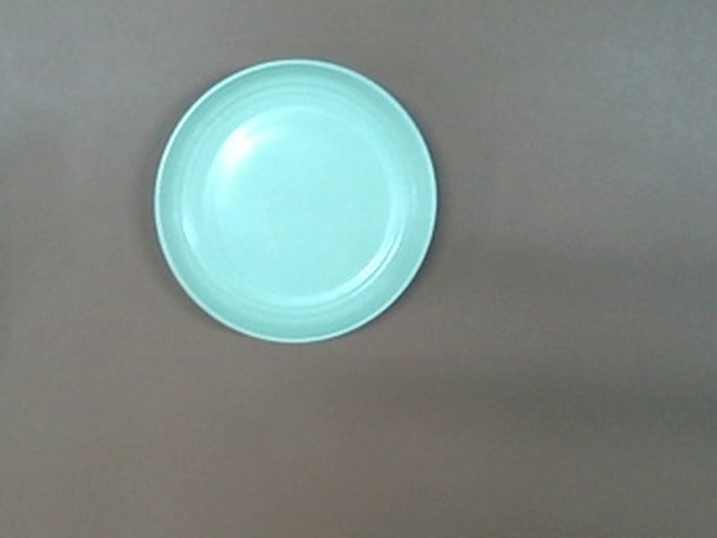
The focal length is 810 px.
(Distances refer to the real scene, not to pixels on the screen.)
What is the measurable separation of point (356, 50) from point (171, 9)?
0.13m

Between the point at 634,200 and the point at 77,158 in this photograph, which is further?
the point at 634,200

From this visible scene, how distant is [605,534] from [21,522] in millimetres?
473

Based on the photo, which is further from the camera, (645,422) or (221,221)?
(645,422)

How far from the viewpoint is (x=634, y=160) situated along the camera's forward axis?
2.027ft

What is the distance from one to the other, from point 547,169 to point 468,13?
124 mm

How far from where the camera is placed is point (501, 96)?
23.68 inches

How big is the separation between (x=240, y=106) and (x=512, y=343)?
0.883 feet

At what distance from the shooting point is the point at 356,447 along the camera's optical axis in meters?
0.63

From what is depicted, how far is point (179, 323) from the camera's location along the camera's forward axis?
60.4cm

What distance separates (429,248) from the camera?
0.61 metres

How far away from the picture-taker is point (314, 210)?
0.60 m

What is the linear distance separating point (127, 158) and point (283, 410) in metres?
0.23

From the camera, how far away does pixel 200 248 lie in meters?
0.59

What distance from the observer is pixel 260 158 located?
1.929 feet

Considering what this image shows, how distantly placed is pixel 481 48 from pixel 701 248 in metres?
0.22

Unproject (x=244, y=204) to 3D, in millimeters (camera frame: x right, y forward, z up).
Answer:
(-85, 591, 47)

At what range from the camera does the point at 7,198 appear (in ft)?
1.90

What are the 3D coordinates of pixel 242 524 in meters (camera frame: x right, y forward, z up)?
(-0.094, 0.633, -0.207)

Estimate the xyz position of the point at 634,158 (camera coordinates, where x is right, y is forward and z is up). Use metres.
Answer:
(0.196, 0.618, 0.078)

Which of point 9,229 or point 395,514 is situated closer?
point 9,229
